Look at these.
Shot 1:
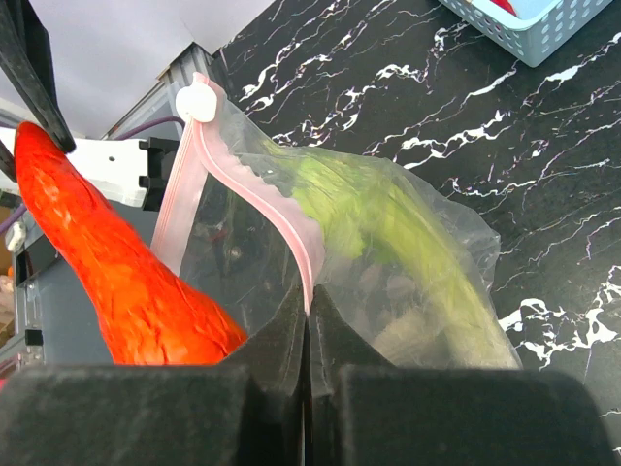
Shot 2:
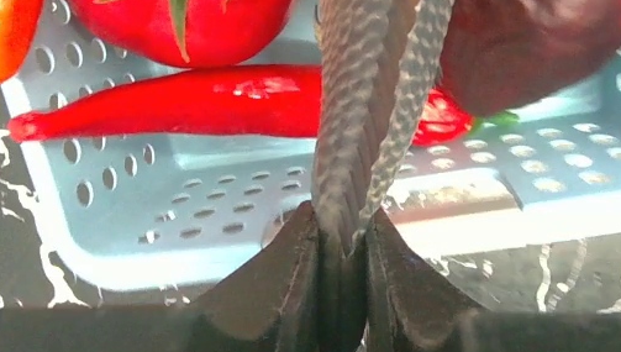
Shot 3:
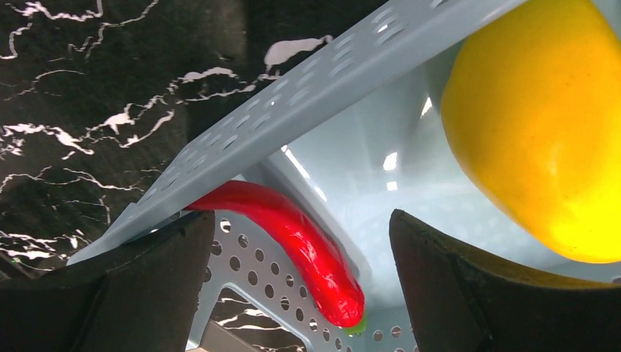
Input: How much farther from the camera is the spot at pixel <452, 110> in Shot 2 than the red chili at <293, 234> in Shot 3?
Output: 31 mm
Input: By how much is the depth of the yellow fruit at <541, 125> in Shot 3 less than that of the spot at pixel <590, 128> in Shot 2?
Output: 103 mm
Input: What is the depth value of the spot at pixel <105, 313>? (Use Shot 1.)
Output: 136 mm
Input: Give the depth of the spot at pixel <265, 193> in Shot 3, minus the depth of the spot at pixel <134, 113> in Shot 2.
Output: -24 mm
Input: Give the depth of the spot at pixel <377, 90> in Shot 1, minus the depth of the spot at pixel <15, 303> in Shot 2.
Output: 236 mm
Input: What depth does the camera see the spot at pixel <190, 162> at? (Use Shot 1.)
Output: 181 mm
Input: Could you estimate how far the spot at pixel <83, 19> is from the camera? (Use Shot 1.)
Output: 627 mm
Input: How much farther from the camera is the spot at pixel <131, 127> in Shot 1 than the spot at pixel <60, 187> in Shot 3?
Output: 578 mm
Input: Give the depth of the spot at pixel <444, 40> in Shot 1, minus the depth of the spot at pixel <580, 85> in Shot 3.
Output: 401 mm
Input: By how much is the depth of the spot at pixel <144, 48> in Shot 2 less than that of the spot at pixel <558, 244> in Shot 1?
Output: 204 mm
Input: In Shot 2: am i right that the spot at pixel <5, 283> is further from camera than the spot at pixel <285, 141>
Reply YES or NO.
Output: YES
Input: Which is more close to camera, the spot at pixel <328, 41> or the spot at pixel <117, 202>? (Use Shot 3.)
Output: the spot at pixel <328, 41>
